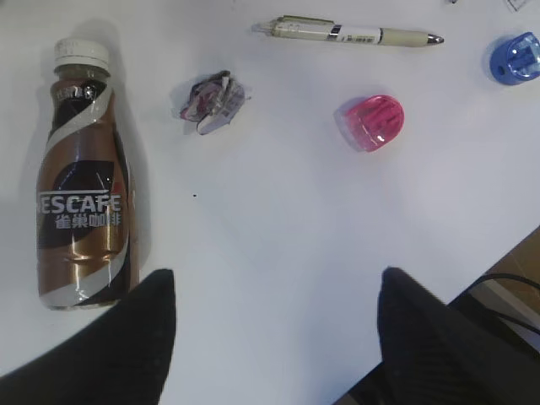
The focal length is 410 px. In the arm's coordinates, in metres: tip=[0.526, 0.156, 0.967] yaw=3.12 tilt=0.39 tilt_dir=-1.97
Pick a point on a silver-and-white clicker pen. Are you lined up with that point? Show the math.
Silver-and-white clicker pen: at (288, 25)
Going straight down, the gripper lands at: (236, 228)
Error right in the picture ≈ 0.037 m
Error up in the picture ≈ 0.153 m
Picture right, in the arm's axes = (cos(yaw), sin(yaw)) = (cos(3.12), sin(3.12)) = (-1.000, 0.022)
Picture up, in the arm's axes = (-sin(yaw), cos(yaw)) = (-0.022, -1.000)
Move = error right × picture right + error up × picture up = 0.037 × (-1.000, 0.022) + 0.153 × (-0.022, -1.000) = (-0.040, -0.152) m
Target = tip + move = (0.526, 0.156) + (-0.040, -0.152) = (0.486, 0.004) m
Distance to move = √((-0.040)² + (-0.152)²) = 0.157 m
Lined up (within 0.02 m)? 0.157 ≥ 0.02, so no
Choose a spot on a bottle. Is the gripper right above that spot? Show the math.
Bottle: at (87, 240)
Going straight down, the gripper lands at: (236, 228)
Error right in the picture ≈ -0.090 m
Error up in the picture ≈ -0.001 m
Picture right, in the arm's axes = (cos(yaw), sin(yaw)) = (cos(3.12), sin(3.12)) = (-1.000, 0.022)
Picture up, in the arm's axes = (-sin(yaw), cos(yaw)) = (-0.022, -1.000)
Move = error right × picture right + error up × picture up = -0.090 × (-1.000, 0.022) + (-0.001) × (-0.022, -1.000) = (0.090, -0.001) m
Target = tip + move = (0.526, 0.156) + (0.090, -0.001) = (0.616, 0.155) m
Distance to move = √(0.090² + (-0.001)²) = 0.090 m
Lined up (within 0.02 m)? 0.090 ≥ 0.02, so no
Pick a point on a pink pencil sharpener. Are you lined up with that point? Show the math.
Pink pencil sharpener: at (372, 122)
Going straight down, the gripper lands at: (236, 228)
Error right in the picture ≈ 0.101 m
Error up in the picture ≈ 0.081 m
Picture right, in the arm's axes = (cos(yaw), sin(yaw)) = (cos(3.12), sin(3.12)) = (-1.000, 0.022)
Picture up, in the arm's axes = (-sin(yaw), cos(yaw)) = (-0.022, -1.000)
Move = error right × picture right + error up × picture up = 0.101 × (-1.000, 0.022) + 0.081 × (-0.022, -1.000) = (-0.103, -0.079) m
Target = tip + move = (0.526, 0.156) + (-0.103, -0.079) = (0.423, 0.077) m
Distance to move = √((-0.103)² + (-0.079)²) = 0.130 m
Lined up (within 0.02 m)? 0.130 ≥ 0.02, so no
